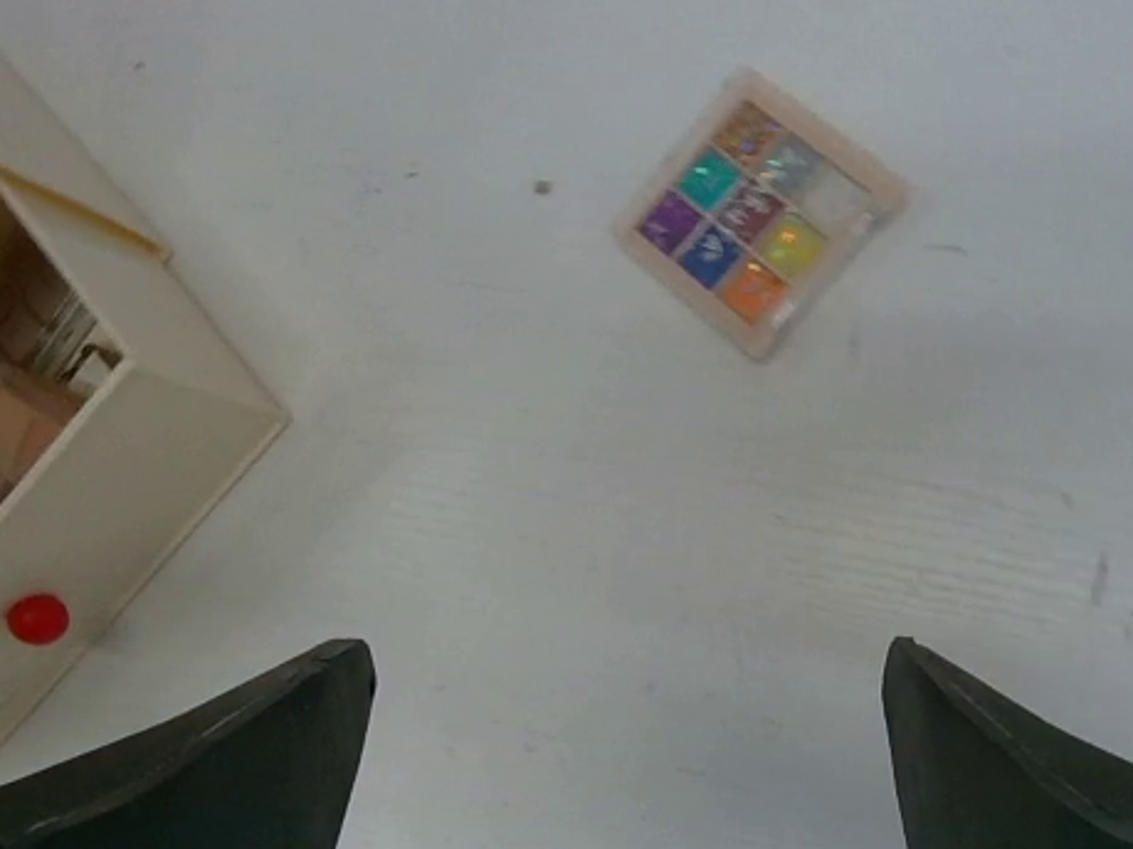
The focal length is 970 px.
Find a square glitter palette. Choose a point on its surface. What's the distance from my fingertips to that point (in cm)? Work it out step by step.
Where the fingertips would meet: pixel (626, 668), depth ~ 14.9 cm
Square glitter palette: pixel (768, 198), depth ~ 31.4 cm
Forward = object depth - fingertip depth = 31.4 - 14.9 = 16.5 cm
Right of the fingertips ~ 3.9 cm
Down from the fingertips ~ -13.4 cm
Total distance = sqrt(forward**2 + right**2 + down**2) = sqrt(16.5**2 + 3.9**2 + (-13.4)**2) = 21.6 cm
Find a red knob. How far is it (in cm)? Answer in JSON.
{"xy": [38, 620], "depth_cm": 34.7}
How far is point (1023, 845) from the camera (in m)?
0.095
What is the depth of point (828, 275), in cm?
30.6
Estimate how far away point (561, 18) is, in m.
0.350
